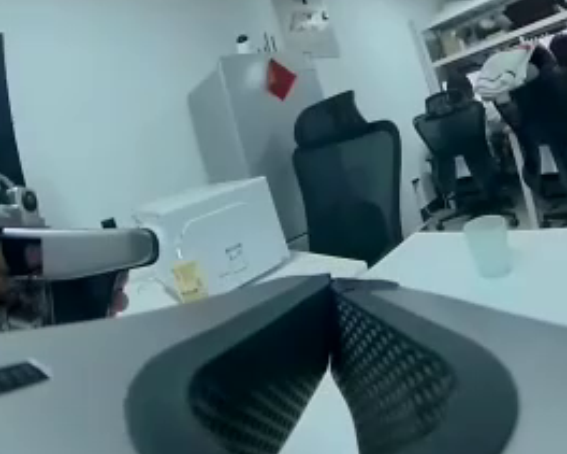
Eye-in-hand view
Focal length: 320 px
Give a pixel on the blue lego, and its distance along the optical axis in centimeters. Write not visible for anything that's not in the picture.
not visible
Range to point (439, 220), in centimeters?
261 centimeters
Where along the depth axis is the pale cup, counting from the camera, in centimeters? Write not visible for anything that's not in the picture.
51 centimeters
